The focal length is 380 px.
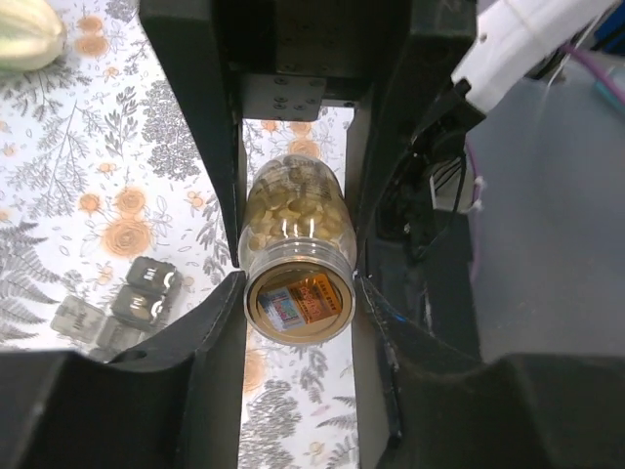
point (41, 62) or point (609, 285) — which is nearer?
point (41, 62)

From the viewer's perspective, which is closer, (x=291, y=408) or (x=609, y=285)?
(x=291, y=408)

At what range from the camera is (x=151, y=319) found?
1.080 ft

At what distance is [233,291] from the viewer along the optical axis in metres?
0.122

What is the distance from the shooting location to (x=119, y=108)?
0.444 meters

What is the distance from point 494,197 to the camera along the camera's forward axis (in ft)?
1.596

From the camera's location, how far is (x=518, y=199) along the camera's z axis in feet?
1.617

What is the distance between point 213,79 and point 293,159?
69 mm

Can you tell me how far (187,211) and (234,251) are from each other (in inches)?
9.38

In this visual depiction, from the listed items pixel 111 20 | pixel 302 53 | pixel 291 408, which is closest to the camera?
pixel 302 53

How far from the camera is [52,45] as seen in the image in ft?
1.363

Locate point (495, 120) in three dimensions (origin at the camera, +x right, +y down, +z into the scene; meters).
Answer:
(0.277, -0.171, 0.552)

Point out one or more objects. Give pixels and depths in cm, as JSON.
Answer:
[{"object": "yellowish pills", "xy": [296, 204], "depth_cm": 16.0}]

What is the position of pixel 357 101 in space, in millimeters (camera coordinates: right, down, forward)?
(25, -65, 180)

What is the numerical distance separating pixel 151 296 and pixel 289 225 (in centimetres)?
23.0

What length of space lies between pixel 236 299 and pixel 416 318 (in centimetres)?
30.8

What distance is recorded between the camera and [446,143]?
14.22 inches

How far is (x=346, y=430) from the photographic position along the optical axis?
0.333m
